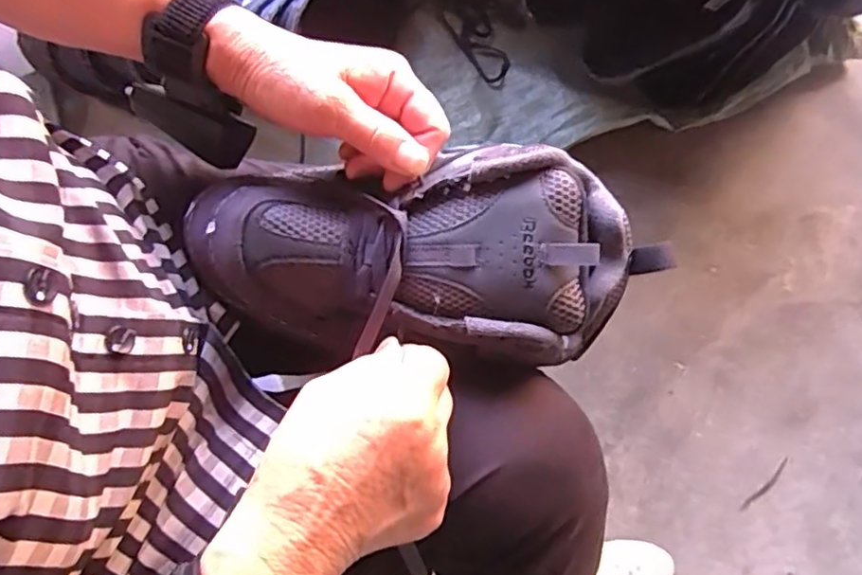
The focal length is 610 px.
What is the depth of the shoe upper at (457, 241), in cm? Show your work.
Edge pixels: (185, 253), (670, 253)
Real size ≈ 27.0 cm
Size in pixels = 670 - 185 = 485 px
Distance from the camera = focal length × real size / size in pixels = 610 × 27.0 / 485 = 34.0 cm
